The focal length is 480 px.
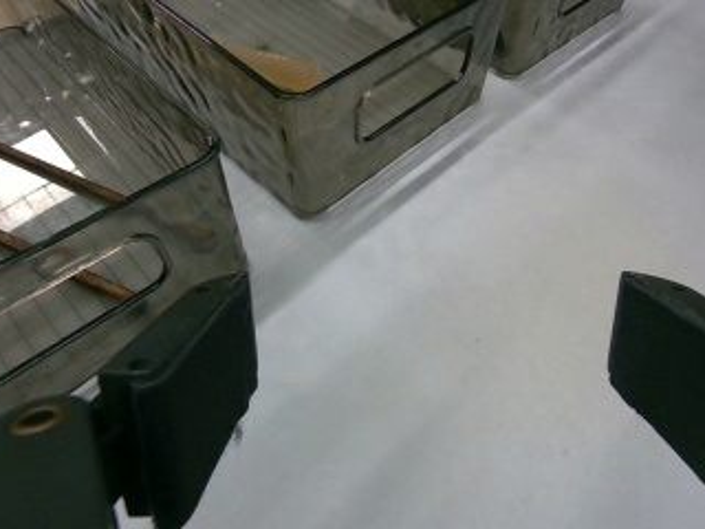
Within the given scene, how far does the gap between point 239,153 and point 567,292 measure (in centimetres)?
17.9

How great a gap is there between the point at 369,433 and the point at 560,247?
133mm

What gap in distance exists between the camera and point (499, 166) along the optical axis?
266 mm

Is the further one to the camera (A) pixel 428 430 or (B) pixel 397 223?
(B) pixel 397 223

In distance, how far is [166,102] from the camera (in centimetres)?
18.5

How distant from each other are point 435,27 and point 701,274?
0.179 metres

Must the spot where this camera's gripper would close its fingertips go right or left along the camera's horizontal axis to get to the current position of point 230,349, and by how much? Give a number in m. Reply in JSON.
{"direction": "left", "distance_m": 0.041}

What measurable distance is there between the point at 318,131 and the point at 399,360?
10.3 cm

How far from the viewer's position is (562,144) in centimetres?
27.7

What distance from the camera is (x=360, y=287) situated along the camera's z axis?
225 mm

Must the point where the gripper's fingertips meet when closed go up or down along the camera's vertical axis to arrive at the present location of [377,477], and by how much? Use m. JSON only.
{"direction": "down", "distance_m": 0.072}

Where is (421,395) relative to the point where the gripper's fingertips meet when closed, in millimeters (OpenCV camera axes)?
(9, 47, 84)

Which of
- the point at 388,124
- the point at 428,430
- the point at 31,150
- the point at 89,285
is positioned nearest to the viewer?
the point at 428,430

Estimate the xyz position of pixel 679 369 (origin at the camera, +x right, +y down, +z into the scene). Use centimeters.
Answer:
(5.5, 1.8, 7.5)

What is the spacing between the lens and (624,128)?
284 millimetres

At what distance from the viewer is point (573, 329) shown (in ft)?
0.690

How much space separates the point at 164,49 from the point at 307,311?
148 mm

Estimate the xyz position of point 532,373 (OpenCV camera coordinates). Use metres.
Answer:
(0.078, 0.047, 0.200)

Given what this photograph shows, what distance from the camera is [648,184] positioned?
0.849ft

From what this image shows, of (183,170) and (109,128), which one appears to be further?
(109,128)

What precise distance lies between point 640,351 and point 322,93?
0.484 ft

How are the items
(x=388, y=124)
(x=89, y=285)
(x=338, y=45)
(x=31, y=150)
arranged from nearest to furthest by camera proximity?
(x=89, y=285) → (x=388, y=124) → (x=31, y=150) → (x=338, y=45)

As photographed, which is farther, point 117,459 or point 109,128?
point 109,128

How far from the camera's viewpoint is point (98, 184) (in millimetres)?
250

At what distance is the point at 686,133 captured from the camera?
0.282 meters

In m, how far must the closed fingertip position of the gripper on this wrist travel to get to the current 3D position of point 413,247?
0.126

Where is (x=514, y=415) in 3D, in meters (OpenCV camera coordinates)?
(0.067, 0.062, 0.190)
